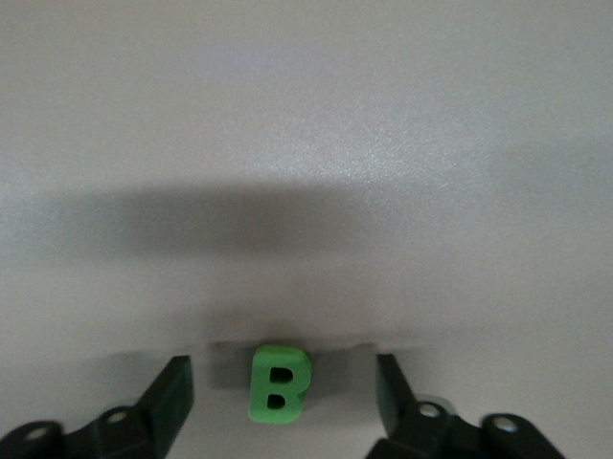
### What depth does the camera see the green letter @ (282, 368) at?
about 6.2 inches

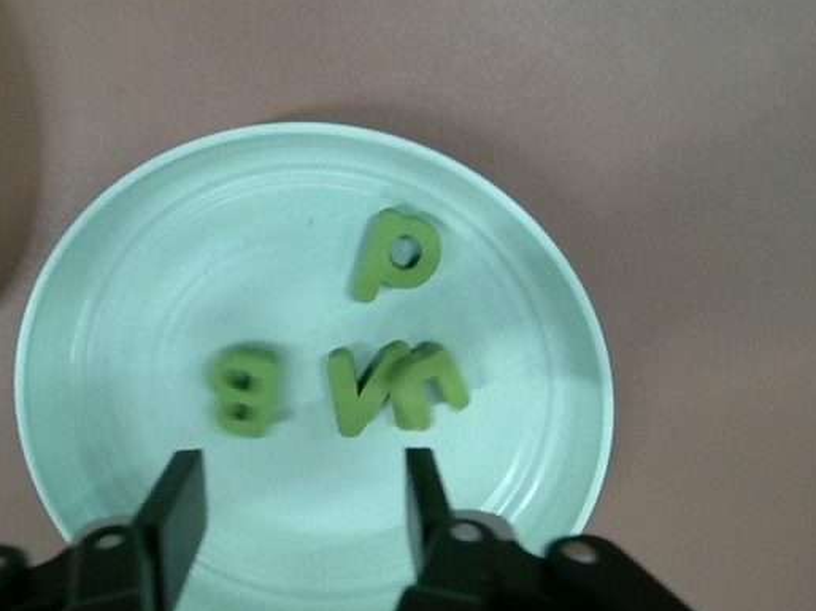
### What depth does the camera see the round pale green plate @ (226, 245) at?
about 8.4 inches

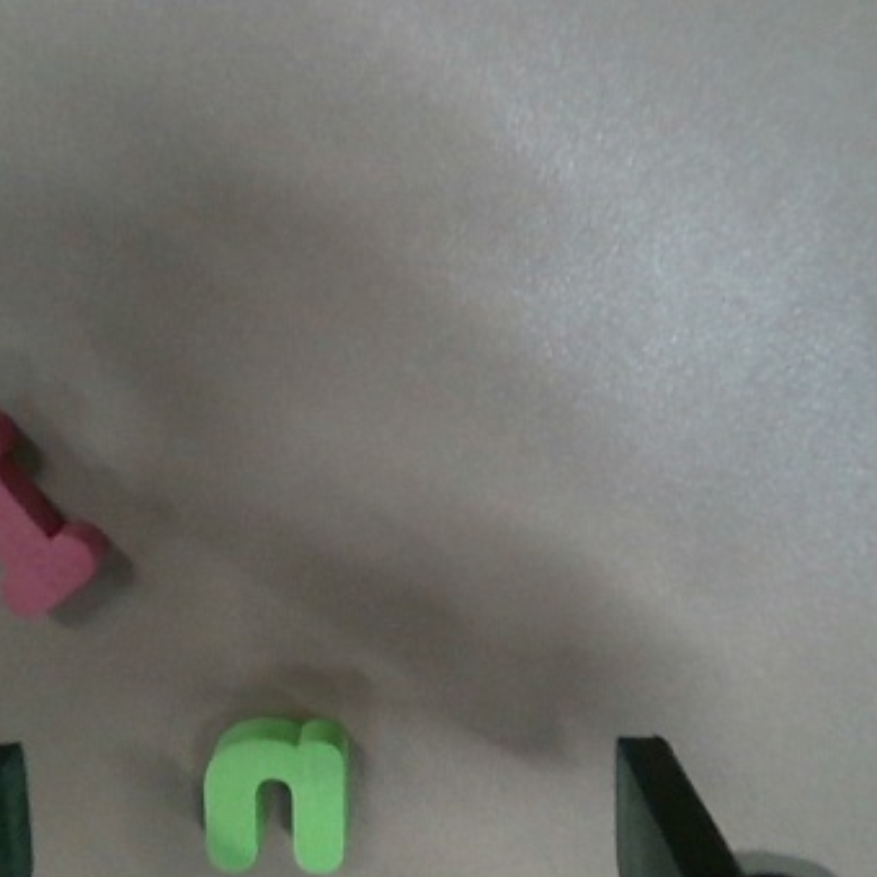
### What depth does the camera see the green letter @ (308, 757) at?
about 6.4 inches

